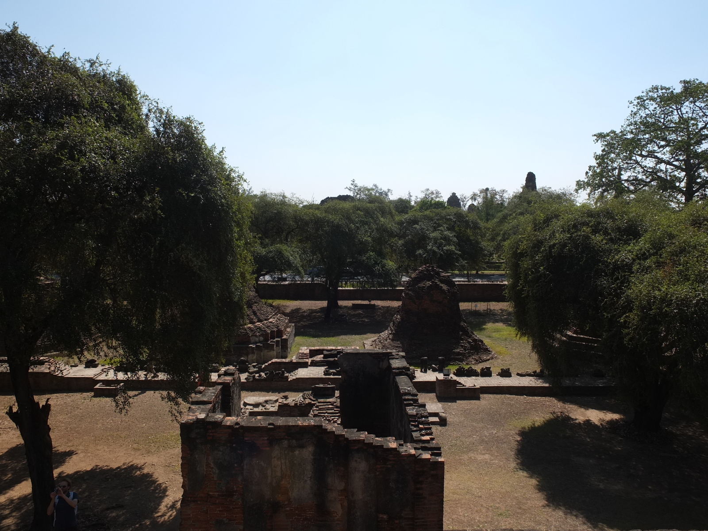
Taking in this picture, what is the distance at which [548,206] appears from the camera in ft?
46.8

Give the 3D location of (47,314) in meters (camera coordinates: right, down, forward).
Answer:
(-5.14, 0.82, 8.28)

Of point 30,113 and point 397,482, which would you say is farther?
point 30,113

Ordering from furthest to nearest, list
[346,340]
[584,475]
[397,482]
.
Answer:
[346,340] → [584,475] → [397,482]

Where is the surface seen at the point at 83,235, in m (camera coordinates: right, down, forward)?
(-4.30, -0.48, 7.86)

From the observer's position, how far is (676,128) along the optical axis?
939 inches

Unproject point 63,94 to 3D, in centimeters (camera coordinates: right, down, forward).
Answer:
(-512, -302, 872)

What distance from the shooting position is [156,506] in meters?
9.31

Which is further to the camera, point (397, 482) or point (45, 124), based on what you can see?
point (45, 124)

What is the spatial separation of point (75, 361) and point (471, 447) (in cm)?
1370

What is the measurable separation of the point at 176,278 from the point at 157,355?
1.49 meters

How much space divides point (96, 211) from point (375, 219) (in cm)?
2166

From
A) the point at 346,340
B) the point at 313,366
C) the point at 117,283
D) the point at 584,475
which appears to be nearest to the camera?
the point at 117,283

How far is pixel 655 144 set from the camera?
24.5 metres

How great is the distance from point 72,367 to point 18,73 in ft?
34.9

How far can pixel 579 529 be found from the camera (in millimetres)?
8492

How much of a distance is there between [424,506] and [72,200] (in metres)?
7.21

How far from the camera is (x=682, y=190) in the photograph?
23.8 metres

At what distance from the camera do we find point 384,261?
2756 cm

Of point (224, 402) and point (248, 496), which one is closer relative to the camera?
point (248, 496)

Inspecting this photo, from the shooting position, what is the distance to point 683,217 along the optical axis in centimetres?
1195

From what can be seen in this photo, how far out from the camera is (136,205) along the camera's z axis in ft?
27.0

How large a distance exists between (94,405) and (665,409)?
16.5m
